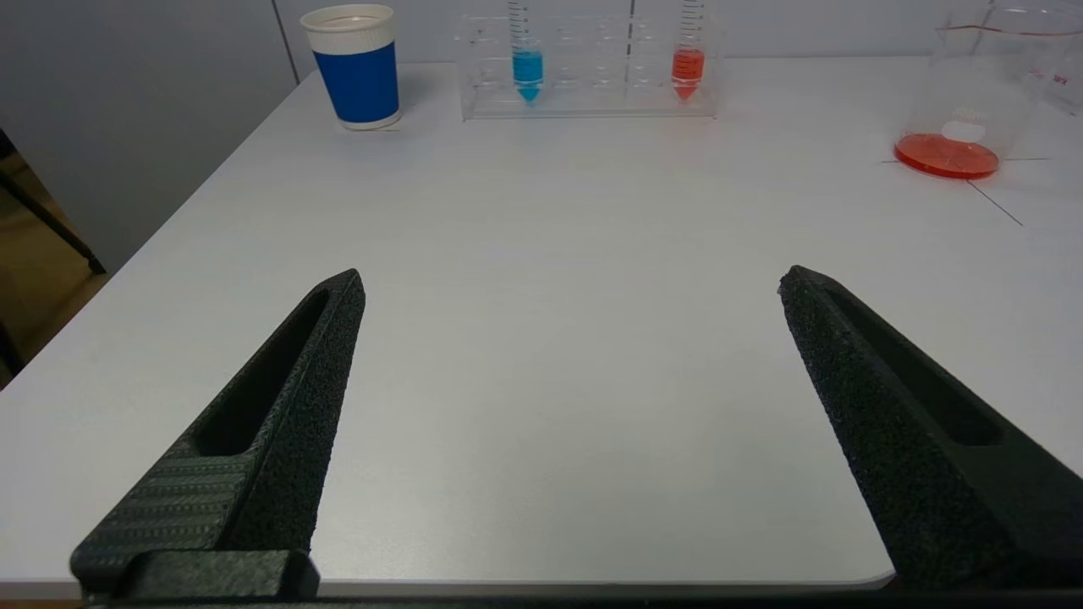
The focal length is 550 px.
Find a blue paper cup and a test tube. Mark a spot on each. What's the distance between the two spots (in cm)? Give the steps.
Blue paper cup: pixel (351, 28), depth ~ 44.7 cm
Test tube: pixel (528, 64), depth ~ 49.9 cm
Offset in the image plane ~ 14.5 cm
Depth offset = 49.9 - 44.7 = 5.2 cm
Distance = sqrt(offset in the image plane**2 + depth offset**2) = sqrt(14.5**2 + 5.2**2) = 15.4 cm
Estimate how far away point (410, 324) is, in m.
0.311
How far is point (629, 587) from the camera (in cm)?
20.3
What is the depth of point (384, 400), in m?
0.272
